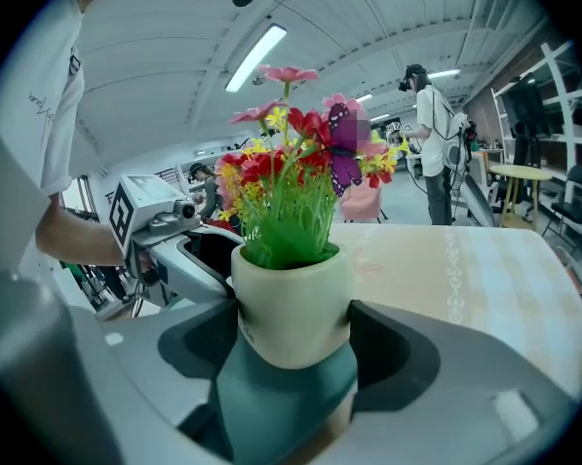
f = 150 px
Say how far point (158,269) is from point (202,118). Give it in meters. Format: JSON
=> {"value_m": 3.914}
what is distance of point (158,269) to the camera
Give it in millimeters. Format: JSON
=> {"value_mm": 109}
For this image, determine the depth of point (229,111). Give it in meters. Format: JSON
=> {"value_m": 2.663}
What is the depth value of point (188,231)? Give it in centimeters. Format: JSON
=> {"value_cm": 16.0}
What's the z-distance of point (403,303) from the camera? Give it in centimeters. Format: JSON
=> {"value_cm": 13.1}
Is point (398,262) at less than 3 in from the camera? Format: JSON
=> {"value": false}
